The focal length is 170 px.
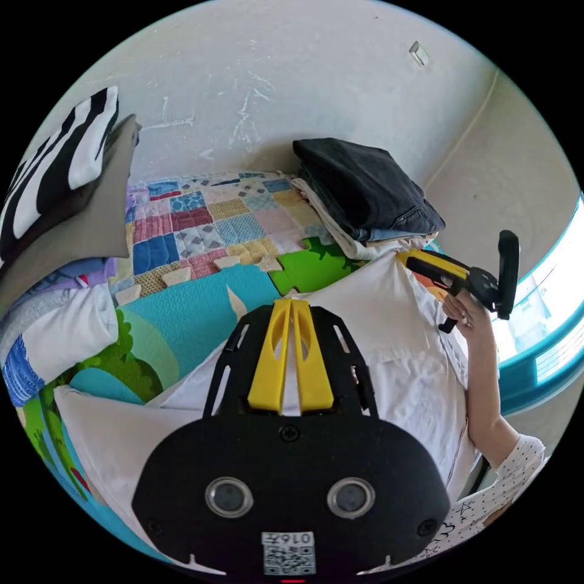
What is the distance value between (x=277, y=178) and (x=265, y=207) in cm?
16.8

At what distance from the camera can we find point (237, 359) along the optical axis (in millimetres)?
76

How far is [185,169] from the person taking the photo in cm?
31.7

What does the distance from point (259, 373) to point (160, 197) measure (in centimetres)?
47.4

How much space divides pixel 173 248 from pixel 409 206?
1.544ft

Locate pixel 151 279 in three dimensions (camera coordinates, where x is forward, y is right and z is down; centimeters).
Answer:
(20.8, -22.0, -2.7)

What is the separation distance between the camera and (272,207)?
1.222 ft

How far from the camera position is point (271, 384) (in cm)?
6.6

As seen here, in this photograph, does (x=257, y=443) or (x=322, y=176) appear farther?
(x=322, y=176)

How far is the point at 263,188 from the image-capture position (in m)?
0.406

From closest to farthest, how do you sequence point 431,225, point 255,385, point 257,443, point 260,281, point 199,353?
1. point 257,443
2. point 255,385
3. point 199,353
4. point 260,281
5. point 431,225

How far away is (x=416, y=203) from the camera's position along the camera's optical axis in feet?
1.028

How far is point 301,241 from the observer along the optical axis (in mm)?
332

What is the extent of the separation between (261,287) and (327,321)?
169mm

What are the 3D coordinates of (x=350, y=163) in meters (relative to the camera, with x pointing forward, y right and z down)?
(0.306, 0.125, -0.300)

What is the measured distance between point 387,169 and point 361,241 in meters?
0.268

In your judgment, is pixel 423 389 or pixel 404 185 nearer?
pixel 423 389

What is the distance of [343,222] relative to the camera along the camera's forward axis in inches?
12.75

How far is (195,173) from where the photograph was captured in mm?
342

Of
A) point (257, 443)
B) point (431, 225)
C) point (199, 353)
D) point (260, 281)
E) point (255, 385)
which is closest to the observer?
point (257, 443)

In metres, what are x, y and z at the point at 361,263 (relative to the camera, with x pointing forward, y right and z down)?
(0.347, 0.142, -0.071)
